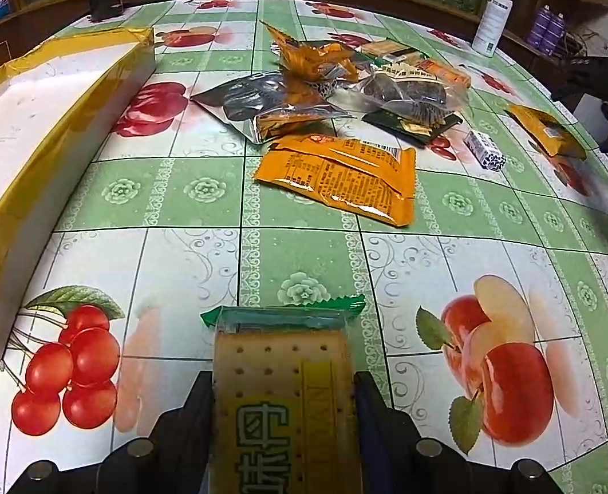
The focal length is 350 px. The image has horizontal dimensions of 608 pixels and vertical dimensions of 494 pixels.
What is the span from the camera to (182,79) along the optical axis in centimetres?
26.8

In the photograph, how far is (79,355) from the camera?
0.383 feet

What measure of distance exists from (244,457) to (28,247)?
13.3cm

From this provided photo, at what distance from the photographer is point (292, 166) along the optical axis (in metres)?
0.188

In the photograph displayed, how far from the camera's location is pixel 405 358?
0.139 m

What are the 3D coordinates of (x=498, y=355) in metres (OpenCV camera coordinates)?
(0.095, 0.049, 0.146)

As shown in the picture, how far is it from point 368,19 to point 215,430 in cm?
61.9

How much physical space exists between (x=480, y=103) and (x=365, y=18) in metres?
0.290

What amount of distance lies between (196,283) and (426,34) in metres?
0.603

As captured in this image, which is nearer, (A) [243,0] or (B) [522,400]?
(B) [522,400]

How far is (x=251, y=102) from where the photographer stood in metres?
0.205

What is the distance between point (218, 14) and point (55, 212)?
426 millimetres

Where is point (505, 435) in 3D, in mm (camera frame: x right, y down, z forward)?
(91, 79, 121)

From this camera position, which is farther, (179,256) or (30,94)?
(30,94)

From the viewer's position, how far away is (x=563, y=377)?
14.3 centimetres

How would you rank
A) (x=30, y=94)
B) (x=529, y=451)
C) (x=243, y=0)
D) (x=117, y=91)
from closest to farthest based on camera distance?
(x=529, y=451), (x=117, y=91), (x=30, y=94), (x=243, y=0)

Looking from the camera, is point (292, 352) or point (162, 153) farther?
point (162, 153)

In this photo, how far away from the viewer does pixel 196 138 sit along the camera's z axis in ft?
0.703

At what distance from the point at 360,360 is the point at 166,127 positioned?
191 mm

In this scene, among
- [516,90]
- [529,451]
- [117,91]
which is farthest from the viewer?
[516,90]

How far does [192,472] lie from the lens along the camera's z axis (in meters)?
0.070

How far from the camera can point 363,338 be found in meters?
0.142

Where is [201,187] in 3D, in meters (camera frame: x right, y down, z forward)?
(-0.055, -0.033, 0.185)
